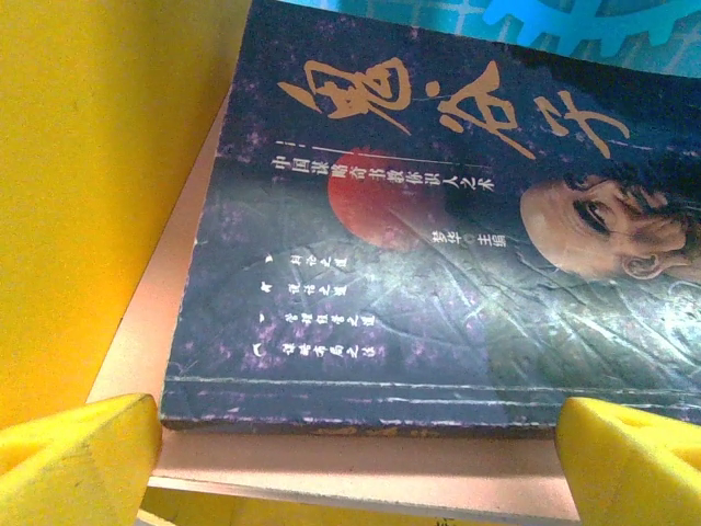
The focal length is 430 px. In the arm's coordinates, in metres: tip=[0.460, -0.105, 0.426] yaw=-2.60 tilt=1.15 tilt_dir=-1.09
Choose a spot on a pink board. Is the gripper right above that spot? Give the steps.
Pink board: at (362, 456)
Spot straight below the gripper: (356, 419)
Offset right in the picture: about 0.002 m
Offset up in the picture: about -0.004 m
Picture right, in the arm's axes = (cos(yaw), sin(yaw)) = (cos(-2.60), sin(-2.60)) = (-0.857, -0.516)
Picture up, in the arm's axes = (-sin(yaw), cos(yaw)) = (0.516, -0.857)
Move = offset right * picture right + offset up * picture up = 0.002 * (-0.857, -0.516) + (-0.004) * (0.516, -0.857) = (-0.004, 0.002) m
New position = tip + move = (0.460, -0.105) + (-0.004, 0.002) = (0.456, -0.103) m
Distance to move = sqrt((-0.004)^2 + 0.002^2) = 0.004 m
Lined up (within 0.02 m)? 0.004 < 0.02, so yes
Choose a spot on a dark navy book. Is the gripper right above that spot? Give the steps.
Dark navy book: at (438, 252)
Spot straight below the gripper: (356, 419)
Offset right in the picture: about 0.022 m
Offset up in the picture: about 0.046 m
Picture right, in the arm's axes = (cos(yaw), sin(yaw)) = (cos(-2.60), sin(-2.60)) = (-0.857, -0.516)
Picture up, in the arm's axes = (-sin(yaw), cos(yaw)) = (0.516, -0.857)
Move = offset right * picture right + offset up * picture up = 0.022 * (-0.857, -0.516) + 0.046 * (0.516, -0.857) = (0.005, -0.051) m
New position = tip + move = (0.460, -0.105) + (0.005, -0.051) = (0.465, -0.156) m
Distance to move = sqrt(0.005^2 + (-0.051)^2) = 0.051 m
Lined up (within 0.02 m)? 0.051 >= 0.02, so no
